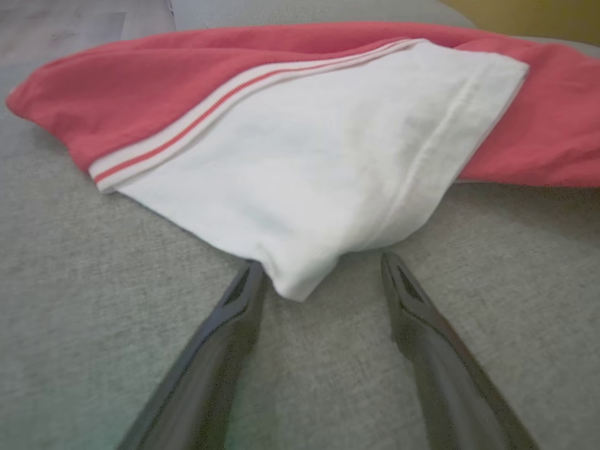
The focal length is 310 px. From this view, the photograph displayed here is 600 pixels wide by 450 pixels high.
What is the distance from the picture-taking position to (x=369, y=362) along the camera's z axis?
0.088 meters

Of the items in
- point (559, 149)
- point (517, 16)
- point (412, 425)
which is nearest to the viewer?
point (412, 425)

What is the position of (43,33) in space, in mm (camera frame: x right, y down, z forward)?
(-1244, -931, 1539)

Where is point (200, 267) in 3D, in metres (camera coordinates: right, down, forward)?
(-0.032, 0.014, 0.100)

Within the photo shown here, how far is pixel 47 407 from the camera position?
0.079m

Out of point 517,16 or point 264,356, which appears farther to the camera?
point 517,16

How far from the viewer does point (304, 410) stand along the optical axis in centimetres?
8.0

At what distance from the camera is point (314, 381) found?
8.5 cm

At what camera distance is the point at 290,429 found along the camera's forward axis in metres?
0.077

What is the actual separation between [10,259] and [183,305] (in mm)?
67

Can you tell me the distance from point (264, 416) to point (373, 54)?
15.6cm

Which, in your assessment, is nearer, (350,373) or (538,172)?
(350,373)

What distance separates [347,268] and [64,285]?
0.304 ft

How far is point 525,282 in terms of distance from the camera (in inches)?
4.20

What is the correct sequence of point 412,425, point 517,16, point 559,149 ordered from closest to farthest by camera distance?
point 412,425, point 559,149, point 517,16

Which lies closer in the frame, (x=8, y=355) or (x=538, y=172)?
(x=8, y=355)

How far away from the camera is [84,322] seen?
93mm

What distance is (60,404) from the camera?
79mm

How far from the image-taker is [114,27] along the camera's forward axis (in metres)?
1.628

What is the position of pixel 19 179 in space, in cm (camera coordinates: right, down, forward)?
(-11.9, -1.9, 13.5)

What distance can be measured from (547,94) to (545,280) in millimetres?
79

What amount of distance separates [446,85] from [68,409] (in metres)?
0.167

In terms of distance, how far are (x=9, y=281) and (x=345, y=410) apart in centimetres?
11.4
